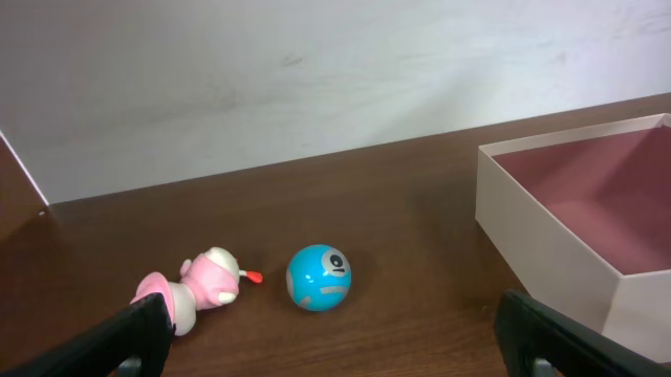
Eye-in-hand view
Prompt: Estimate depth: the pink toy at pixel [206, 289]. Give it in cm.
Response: Looks like 32.0 centimetres.

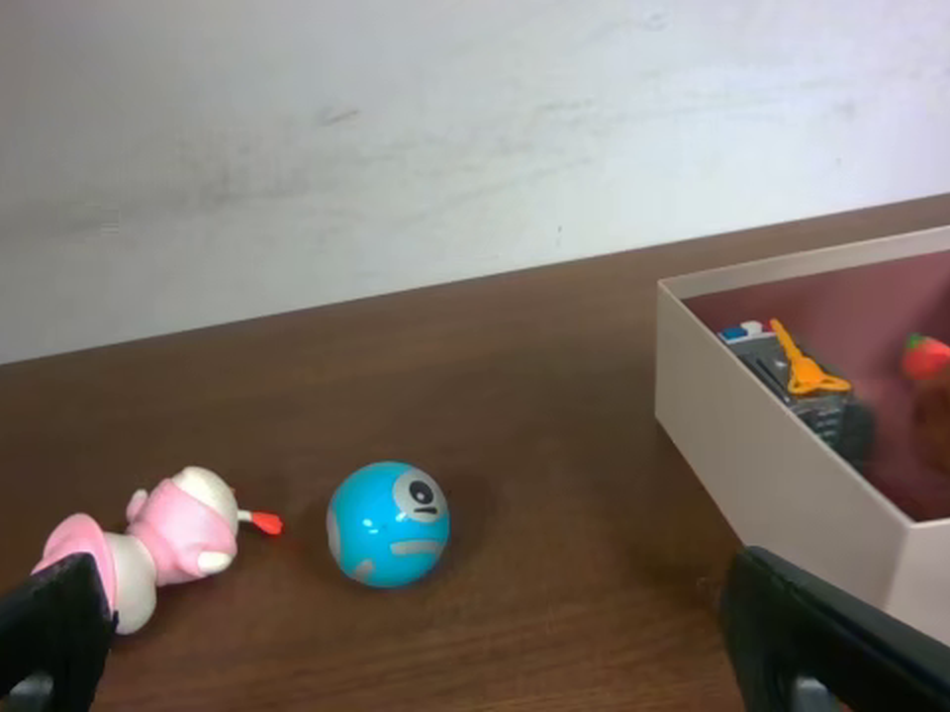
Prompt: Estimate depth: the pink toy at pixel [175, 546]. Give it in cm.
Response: Looks like 32.1 centimetres.

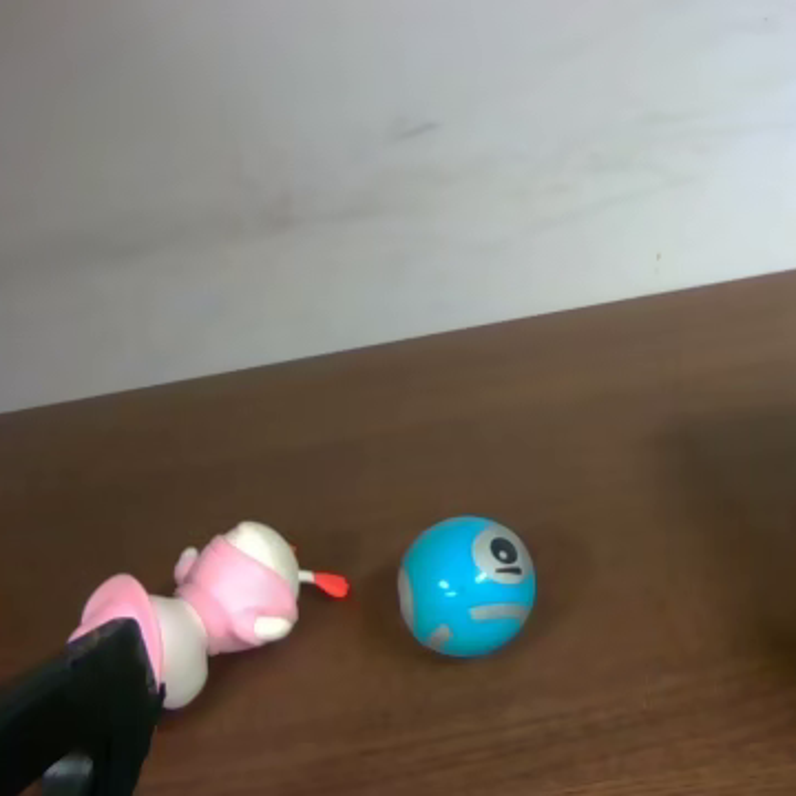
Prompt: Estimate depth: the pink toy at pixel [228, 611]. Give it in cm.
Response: Looks like 32.0 centimetres.

